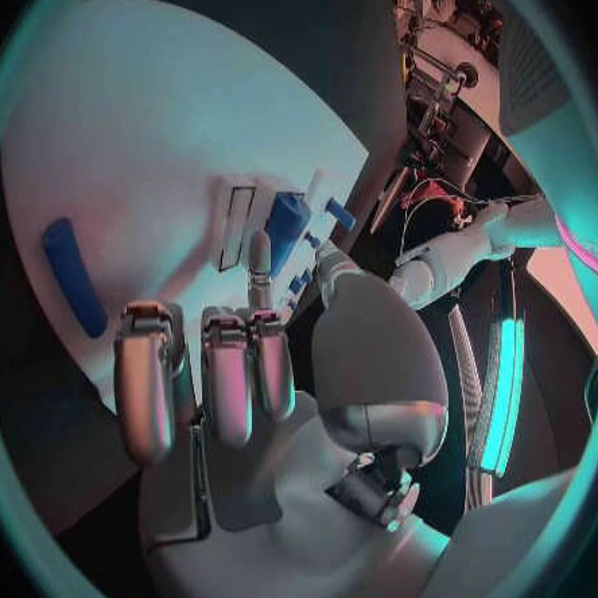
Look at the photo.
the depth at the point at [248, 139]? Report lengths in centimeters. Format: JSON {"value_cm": 9.2}
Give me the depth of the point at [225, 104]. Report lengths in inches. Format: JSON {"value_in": 2.7}
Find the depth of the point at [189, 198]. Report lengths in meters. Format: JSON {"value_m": 0.085}
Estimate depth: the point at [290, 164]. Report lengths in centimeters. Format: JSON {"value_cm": 13.7}
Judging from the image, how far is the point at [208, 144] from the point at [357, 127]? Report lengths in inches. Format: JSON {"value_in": 8.0}
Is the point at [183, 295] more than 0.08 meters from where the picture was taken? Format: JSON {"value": true}
